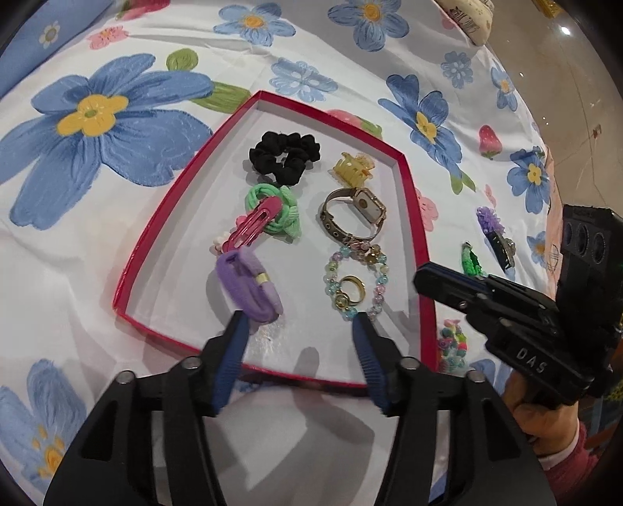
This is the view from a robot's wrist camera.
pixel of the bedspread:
(117, 241)
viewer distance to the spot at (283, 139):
0.22 meters.
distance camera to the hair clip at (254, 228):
0.17 meters.
